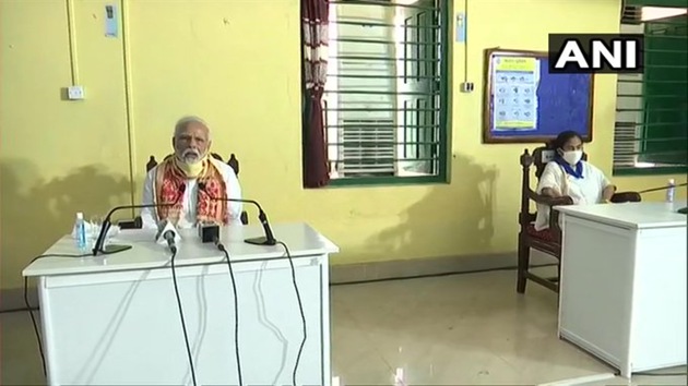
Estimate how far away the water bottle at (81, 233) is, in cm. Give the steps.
Opposite edges: (78, 211), (82, 251)
True size parallel to the image plane ≈ 14.0 cm
Size in pixels = √((82 - 78)² + (251 - 211)²) = 40 px
Focal length ≈ 550 px
Distance from the camera = focal length × true size / size in pixels = 550 × 14.0 / 40 = 192.5 cm
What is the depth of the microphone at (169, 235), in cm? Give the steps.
Opposite edges: (170, 222), (170, 252)
True size parallel to the image plane ≈ 11.0 cm
Size in pixels = 252 - 222 = 30 px
Distance from the camera = focal length × true size / size in pixels = 550 × 11.0 / 30 = 201.7 cm
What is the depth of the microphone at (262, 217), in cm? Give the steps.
Opposite edges: (203, 237), (278, 242)
True size parallel to the image plane ≈ 27.6 cm
Size in pixels = √((278 - 203)² + (242 - 237)²) = 75 px
Distance from the camera = focal length × true size / size in pixels = 550 × 27.6 / 75 = 202.4 cm
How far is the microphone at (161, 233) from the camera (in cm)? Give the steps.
Opposite edges: (97, 237), (178, 237)
True size parallel to the image plane ≈ 28.1 cm
Size in pixels = 178 - 97 = 81 px
Distance from the camera = focal length × true size / size in pixels = 550 × 28.1 / 81 = 190.8 cm
